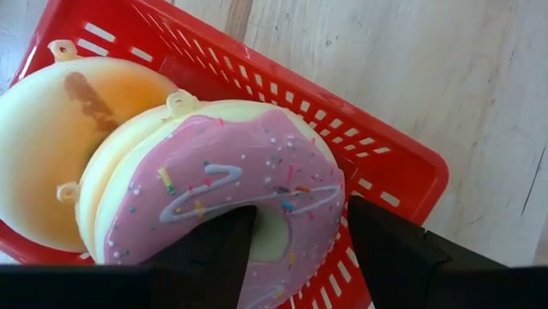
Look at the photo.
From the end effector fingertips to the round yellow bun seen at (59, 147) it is 0.088m.
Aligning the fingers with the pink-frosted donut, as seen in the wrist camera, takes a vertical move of 0.024m up.
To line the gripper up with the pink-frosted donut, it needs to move 0.027m to the left.
